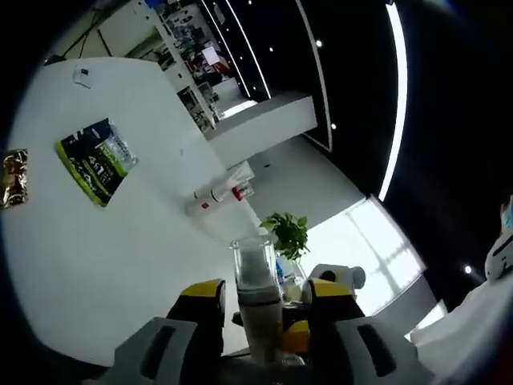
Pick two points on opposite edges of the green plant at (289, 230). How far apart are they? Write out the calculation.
True size ≈ 32.6 cm
Edges: (278, 213), (302, 250)
Apparent size = √((302 - 278)² + (250 - 213)²) = 44 px
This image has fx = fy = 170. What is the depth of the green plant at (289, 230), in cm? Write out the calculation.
Depth = focal length × true size / apparent size = 170 × 32.6 / 44 = 126.0 cm
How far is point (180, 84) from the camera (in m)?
1.59
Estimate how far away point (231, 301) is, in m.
0.34
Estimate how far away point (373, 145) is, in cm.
224.5
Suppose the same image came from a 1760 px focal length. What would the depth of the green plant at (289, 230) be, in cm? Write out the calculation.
Depth = focal length × true size / apparent size = 1760 × 32.6 / 44 = 1304.0 cm
